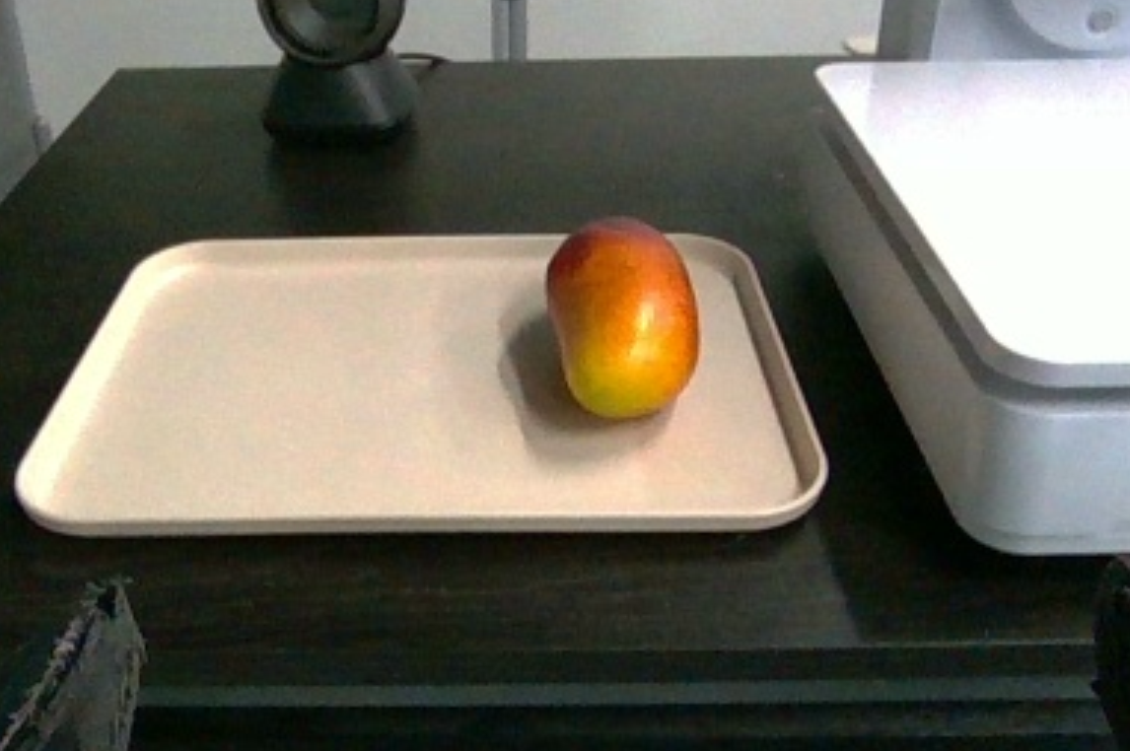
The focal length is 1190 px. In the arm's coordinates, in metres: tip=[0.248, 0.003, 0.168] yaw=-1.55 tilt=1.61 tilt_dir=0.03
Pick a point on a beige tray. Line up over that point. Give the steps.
Beige tray: at (300, 400)
Going straight down, the gripper lands: below the image
Gap right in the image: about -0.095 m
Gap up in the image: about 0.347 m
Image right, in the arm's axes = (cos(yaw), sin(yaw)) = (cos(-1.55), sin(-1.55)) = (0.021, -1.000)
Image up, in the arm's axes = (-sin(yaw), cos(yaw)) = (1.000, 0.021)
Move = gap right * image right + gap up * image up = -0.095 * (0.021, -1.000) + 0.347 * (1.000, 0.021) = (0.345, 0.102) m
Goal = tip + move = (0.248, 0.003) + (0.345, 0.102) = (0.593, 0.105) m
Length of the move = sqrt(0.345^2 + 0.102^2) = 0.360 m
Lined up before the move (within 0.02 m)? 0.360 >= 0.02, so no
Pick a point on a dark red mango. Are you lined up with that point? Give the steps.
Dark red mango: at (619, 314)
Going straight down, the gripper lands: below the image
Gap right in the image: about 0.036 m
Gap up in the image: about 0.329 m
Image right, in the arm's axes = (cos(yaw), sin(yaw)) = (cos(-1.55), sin(-1.55)) = (0.021, -1.000)
Image up, in the arm's axes = (-sin(yaw), cos(yaw)) = (1.000, 0.021)
Move = gap right * image right + gap up * image up = 0.036 * (0.021, -1.000) + 0.329 * (1.000, 0.021) = (0.330, -0.029) m
Goal = tip + move = (0.248, 0.003) + (0.330, -0.029) = (0.578, -0.026) m
Length of the move = sqrt(0.330^2 + (-0.029)^2) = 0.331 m
Lined up (within 0.02 m)? 0.331 >= 0.02, so no
